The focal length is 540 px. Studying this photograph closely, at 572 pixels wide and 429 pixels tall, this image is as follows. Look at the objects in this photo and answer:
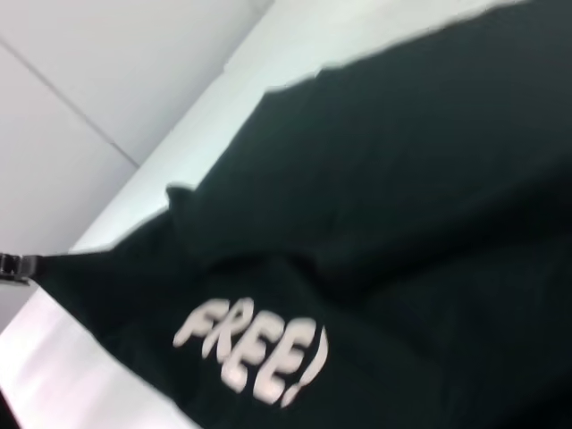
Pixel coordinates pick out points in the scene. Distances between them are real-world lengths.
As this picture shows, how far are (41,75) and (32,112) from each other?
0.063 meters

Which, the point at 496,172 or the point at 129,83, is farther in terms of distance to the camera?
the point at 129,83

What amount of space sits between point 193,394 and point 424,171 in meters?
0.235

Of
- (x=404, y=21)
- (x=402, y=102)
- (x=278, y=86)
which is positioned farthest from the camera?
(x=278, y=86)

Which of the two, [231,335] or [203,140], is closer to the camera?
[231,335]

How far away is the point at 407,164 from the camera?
1.399 ft

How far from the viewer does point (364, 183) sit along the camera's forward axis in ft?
1.461

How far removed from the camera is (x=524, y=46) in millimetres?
431

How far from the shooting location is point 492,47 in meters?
0.458

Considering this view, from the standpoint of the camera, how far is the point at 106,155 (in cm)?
98.6

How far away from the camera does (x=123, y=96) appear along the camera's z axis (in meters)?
0.992

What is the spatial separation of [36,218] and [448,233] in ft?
2.606

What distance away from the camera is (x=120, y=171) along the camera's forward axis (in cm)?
100.2

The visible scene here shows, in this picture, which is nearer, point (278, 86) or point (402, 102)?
point (402, 102)

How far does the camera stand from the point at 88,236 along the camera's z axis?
87.1 centimetres

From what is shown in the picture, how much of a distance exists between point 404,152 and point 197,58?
2.380 ft

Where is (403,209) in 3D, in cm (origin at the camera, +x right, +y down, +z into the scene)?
(8.0, -0.5, 38.9)

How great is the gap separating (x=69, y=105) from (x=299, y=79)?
1.490 feet

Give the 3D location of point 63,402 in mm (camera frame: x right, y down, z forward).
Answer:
(-219, 178, 523)

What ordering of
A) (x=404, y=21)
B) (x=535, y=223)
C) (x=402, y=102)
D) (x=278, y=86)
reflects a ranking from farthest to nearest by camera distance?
1. (x=278, y=86)
2. (x=404, y=21)
3. (x=402, y=102)
4. (x=535, y=223)

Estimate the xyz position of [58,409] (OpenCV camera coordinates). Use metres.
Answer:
(-0.221, 0.183, 0.518)

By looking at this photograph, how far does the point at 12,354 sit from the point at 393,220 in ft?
1.907

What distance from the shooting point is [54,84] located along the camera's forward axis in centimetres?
92.5
